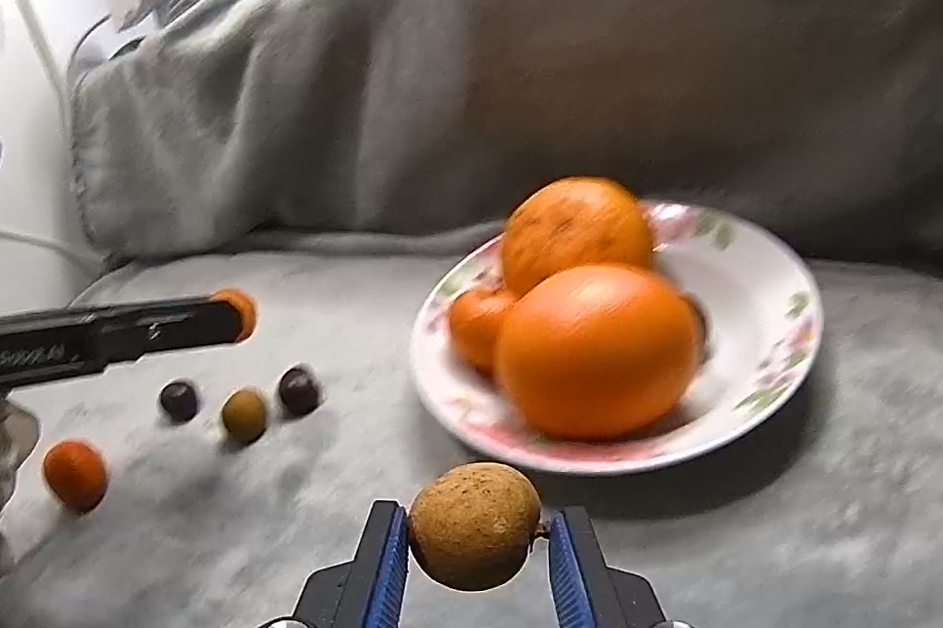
Which would more easily pass through a narrow gap, the tangerine at column 600, row 350 or the small brown round fruit at column 469, row 522?
the small brown round fruit
If the tangerine at column 600, row 350 were put where the small brown round fruit at column 469, row 522 is and the small brown round fruit at column 469, row 522 where the tangerine at column 600, row 350 is, would the small brown round fruit at column 469, row 522 be moving away from the camera?
yes
To focus on the tangerine at column 600, row 350 instead of the small brown round fruit at column 469, row 522, should a photographer set the lens nearer or farther?
farther
Two boxes are each made to snugly fit one item, the small brown round fruit at column 469, row 522 or the tangerine at column 600, row 350. Which box is made for the tangerine at column 600, row 350, the bigger box or the smaller box?
the bigger box
